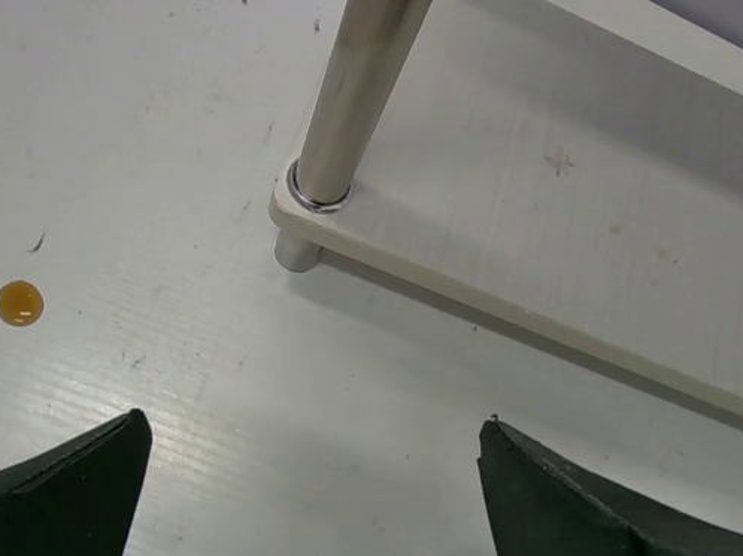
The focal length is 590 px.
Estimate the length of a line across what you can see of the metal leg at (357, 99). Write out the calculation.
Actual size ≈ 2.2 cm
Endpoints: (323, 84), (382, 110)
Size in the image = √((382 - 323)² + (110 - 84)²) = 64 px
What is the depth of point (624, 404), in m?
0.34
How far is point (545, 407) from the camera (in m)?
0.33
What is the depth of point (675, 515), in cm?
8.8
